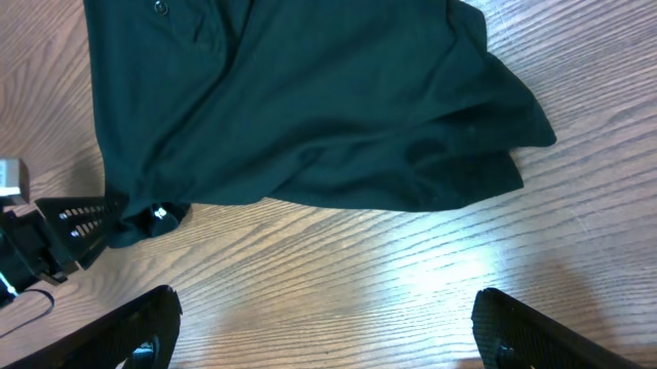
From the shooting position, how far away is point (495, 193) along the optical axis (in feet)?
0.832

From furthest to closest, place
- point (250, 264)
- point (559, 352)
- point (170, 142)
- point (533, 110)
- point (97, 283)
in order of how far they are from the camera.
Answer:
point (97, 283) > point (250, 264) > point (170, 142) > point (533, 110) > point (559, 352)

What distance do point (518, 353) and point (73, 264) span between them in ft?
1.275

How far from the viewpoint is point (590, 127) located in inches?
9.00

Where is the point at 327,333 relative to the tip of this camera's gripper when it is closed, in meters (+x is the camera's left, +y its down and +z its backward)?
(-0.003, 0.130, -0.267)

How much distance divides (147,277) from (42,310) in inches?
11.57

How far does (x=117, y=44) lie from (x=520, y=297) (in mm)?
441

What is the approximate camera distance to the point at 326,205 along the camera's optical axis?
306 millimetres

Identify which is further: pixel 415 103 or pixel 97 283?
pixel 97 283

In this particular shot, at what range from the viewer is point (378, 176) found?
283mm

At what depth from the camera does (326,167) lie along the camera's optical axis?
0.295m

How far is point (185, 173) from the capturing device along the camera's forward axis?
34.6 cm

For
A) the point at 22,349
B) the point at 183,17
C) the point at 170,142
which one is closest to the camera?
the point at 183,17

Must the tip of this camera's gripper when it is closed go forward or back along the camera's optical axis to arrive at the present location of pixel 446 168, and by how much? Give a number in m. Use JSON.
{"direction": "forward", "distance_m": 0.166}

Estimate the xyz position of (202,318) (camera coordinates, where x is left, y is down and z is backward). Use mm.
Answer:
(158, 175, -427)

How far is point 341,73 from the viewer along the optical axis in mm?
266

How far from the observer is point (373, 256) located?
0.317 metres

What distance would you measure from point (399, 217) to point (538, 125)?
12.7 centimetres

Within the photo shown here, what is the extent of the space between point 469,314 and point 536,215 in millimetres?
108

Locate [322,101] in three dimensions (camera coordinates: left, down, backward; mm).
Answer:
(2, -68, -279)

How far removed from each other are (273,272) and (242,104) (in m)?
0.181

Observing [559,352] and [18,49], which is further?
[18,49]

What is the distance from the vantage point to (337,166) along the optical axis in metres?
0.291

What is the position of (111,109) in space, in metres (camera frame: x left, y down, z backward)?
(0.226, -0.078, -0.349)

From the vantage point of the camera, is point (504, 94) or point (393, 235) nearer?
point (504, 94)

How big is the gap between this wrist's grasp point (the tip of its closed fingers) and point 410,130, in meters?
0.195

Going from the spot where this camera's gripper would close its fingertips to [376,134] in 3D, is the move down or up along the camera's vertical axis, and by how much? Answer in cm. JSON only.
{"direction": "up", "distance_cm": 7.4}
